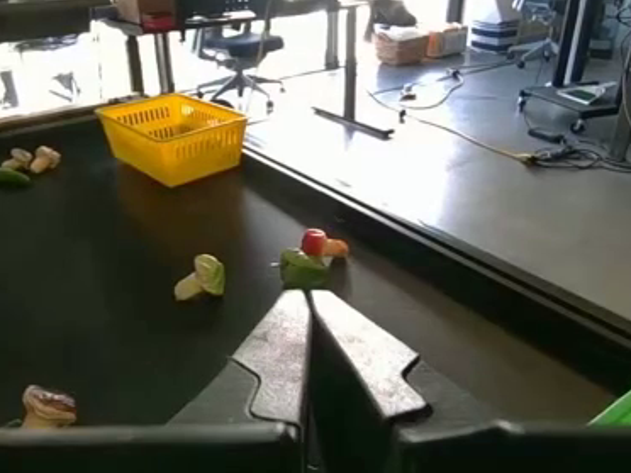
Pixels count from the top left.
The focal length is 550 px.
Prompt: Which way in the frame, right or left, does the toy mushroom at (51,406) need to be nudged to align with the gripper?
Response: right

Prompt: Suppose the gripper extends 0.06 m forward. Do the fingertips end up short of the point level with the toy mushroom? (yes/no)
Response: yes

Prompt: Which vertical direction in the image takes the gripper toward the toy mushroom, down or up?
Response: down

